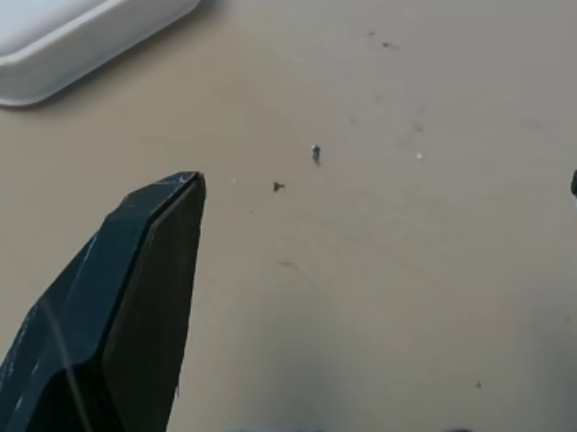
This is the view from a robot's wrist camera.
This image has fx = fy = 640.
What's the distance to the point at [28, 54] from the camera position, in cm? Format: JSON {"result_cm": 19.1}
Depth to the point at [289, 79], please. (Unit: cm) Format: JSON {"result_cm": 21.2}
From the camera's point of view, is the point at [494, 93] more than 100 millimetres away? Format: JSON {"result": true}
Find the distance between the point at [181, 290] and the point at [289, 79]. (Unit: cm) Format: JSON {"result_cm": 11.7}
